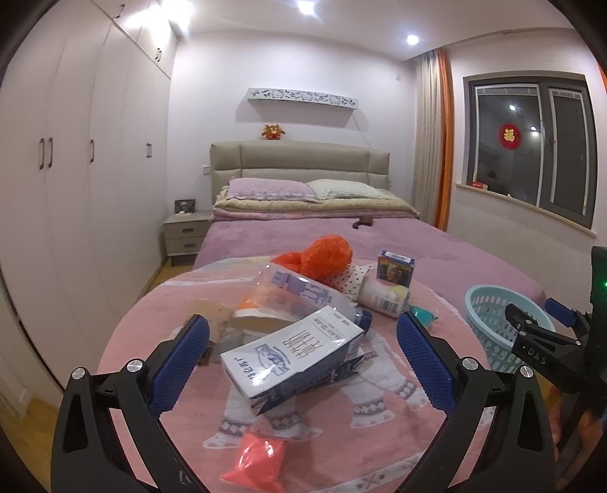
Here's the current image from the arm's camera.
Compare the depth of the spot at (213, 316) and the spot at (123, 248). Which is farther?
The spot at (123, 248).
Compare the depth of the spot at (360, 129) and the spot at (223, 242). Which is farther?
The spot at (360, 129).
Compare the depth of the spot at (454, 328) and the spot at (232, 215). Which is farther?
The spot at (232, 215).
From where this photo was taken, how far away is the spot at (211, 184)? No need to be exact. Say it as you would aloud.
Two hundred five centimetres.
